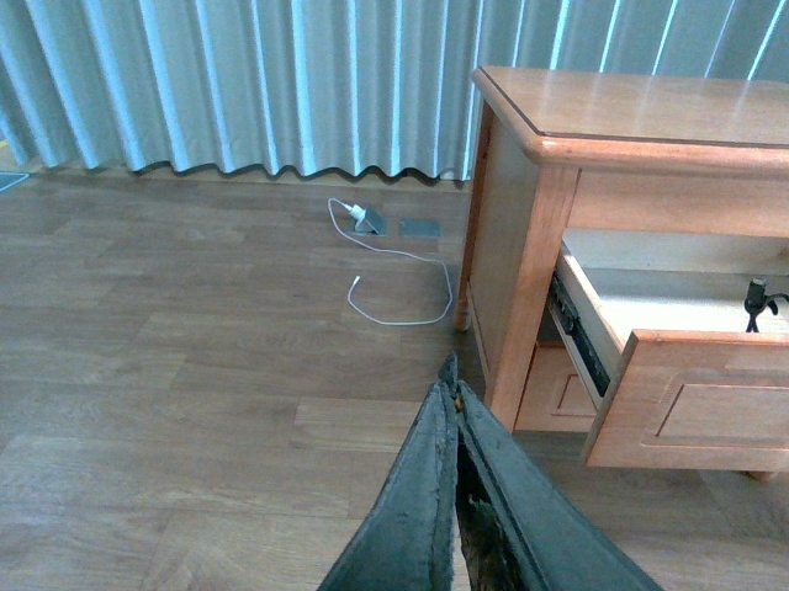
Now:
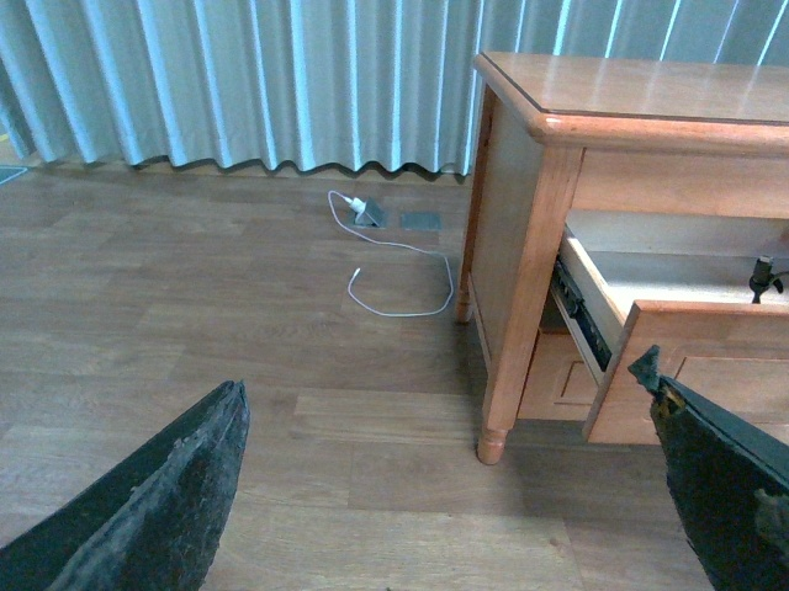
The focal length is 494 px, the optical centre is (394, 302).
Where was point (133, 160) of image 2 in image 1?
[135, 166]
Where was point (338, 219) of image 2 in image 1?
[338, 226]
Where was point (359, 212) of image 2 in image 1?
[359, 219]
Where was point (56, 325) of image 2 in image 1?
[58, 334]
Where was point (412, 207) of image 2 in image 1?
[411, 213]
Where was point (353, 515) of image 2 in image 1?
[353, 525]
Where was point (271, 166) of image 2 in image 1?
[273, 171]
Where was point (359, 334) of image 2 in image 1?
[359, 342]
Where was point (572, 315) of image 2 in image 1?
[568, 332]
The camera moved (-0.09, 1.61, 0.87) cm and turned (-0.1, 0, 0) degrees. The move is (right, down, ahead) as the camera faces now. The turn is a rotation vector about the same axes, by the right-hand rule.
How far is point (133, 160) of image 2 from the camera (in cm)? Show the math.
In image 1: (135, 166)
Lens distortion: small
Without the rotation = (135, 166) rotated by (0.1, 0, 0) degrees = (135, 165)
Disparity in y = 165 - 160 = 5 px, too small to triangulate
Estimated depth ≈ 168.4 cm
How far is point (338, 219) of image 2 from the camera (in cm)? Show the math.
In image 1: (338, 226)
Lens distortion: small
Without the rotation = (338, 226) rotated by (0.1, 0, 0) degrees = (338, 225)
Disparity in y = 225 - 219 = 6 px, too small to triangulate
Estimated depth ≈ 145.4 cm
